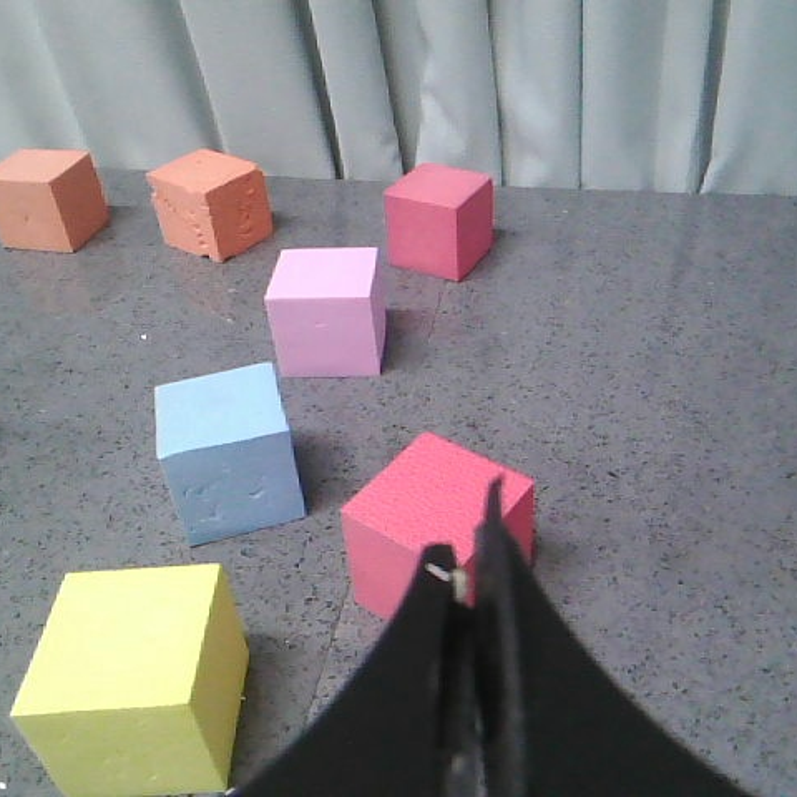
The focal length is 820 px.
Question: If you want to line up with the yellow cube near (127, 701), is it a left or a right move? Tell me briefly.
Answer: My answer: left.

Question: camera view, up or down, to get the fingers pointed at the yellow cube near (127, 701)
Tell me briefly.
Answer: Down, as the camera sees it.

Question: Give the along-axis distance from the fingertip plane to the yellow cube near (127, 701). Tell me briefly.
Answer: Roughly 12.3 cm ahead of the tips.

